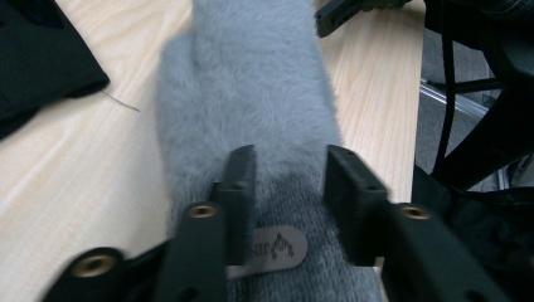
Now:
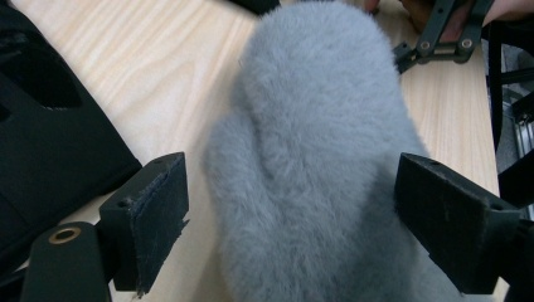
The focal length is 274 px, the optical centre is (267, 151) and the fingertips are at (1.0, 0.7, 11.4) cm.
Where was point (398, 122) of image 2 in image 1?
[300, 35]
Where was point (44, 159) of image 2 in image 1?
[29, 61]
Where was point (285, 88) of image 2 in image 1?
[216, 6]
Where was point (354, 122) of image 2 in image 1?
[263, 29]
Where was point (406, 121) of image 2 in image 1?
[308, 37]
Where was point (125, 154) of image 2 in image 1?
[96, 68]
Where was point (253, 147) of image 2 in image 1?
[190, 49]
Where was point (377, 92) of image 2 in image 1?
[286, 14]
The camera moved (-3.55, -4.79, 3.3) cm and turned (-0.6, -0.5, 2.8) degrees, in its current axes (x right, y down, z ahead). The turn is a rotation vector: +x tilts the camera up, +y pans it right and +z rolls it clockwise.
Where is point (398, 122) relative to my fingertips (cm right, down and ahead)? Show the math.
Same point in image 1: (300, 35)
Lens distortion: small
Without the rotation = (300, 35) rotated by (0.6, 0.5, -2.8) degrees = (297, 30)
Shift in x = 297 - 398 = -101 px
Pixels from centre = 297 - 267 = 30 px
Depth = (focal length * move right - pixels from centre * move ahead) / shift = (274 * (-3.55) - 30 * 3.3) / (-101) = (-972.7 - 99) / (-101) = -1071.7 / (-101) = 10.6 cm
Right of the camera = (x - centre x) * depth / focal length = (398 - 267) * 10.6 / 274 = 5.1 cm
Down from the camera = (y - centre y) * depth / focal length = (122 - 151) * 10.6 / 274 = -1.1 cm
Offset = (right, down, depth) - fingertips = (5.1, -1.1, 10.6) - (1.0, 0.7, 11.4) = (4.1, -1.8, -0.8) cm
Is that point where the fingertips would close? no
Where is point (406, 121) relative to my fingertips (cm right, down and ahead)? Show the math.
Same point in image 1: (308, 37)
Lens distortion: small
Without the rotation = (308, 37) rotated by (0.6, 0.5, -2.8) degrees = (305, 32)
Shift in x = 305 - 406 = -101 px
Pixels from centre = 305 - 267 = 38 px
Depth = (focal length * move right - pixels from centre * move ahead) / shift = (274 * (-3.55) - 38 * 3.3) / (-101) = (-972.7 - 125.4) / (-101) = -1098.1 / (-101) = 10.9 cm
Right of the camera = (x - centre x) * depth / focal length = (406 - 267) * 10.9 / 274 = 5.5 cm
Down from the camera = (y - centre y) * depth / focal length = (121 - 151) * 10.9 / 274 = -1.2 cm
Offset = (right, down, depth) - fingertips = (5.5, -1.2, 10.9) - (1.0, 0.7, 11.4) = (4.5, -1.9, -0.5) cm
Is that point where the fingertips would close? no
